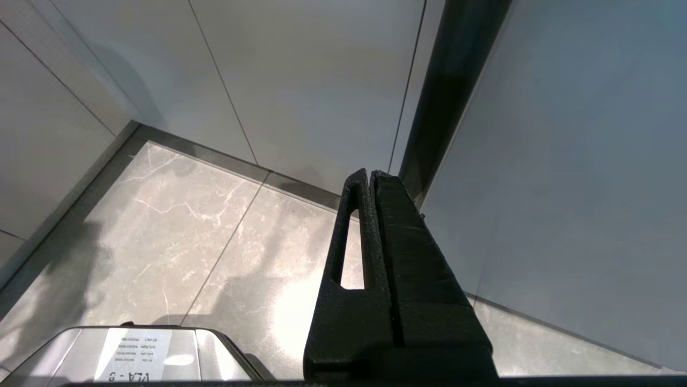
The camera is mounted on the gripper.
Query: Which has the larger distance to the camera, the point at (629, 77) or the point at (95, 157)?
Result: point at (95, 157)
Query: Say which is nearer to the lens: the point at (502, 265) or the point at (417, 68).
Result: point at (417, 68)
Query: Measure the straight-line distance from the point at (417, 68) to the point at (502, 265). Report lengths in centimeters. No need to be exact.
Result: 37
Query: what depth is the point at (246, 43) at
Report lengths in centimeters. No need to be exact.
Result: 47
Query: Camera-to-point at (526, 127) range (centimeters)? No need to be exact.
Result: 31
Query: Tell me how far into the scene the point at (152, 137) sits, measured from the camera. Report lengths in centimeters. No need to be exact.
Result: 95
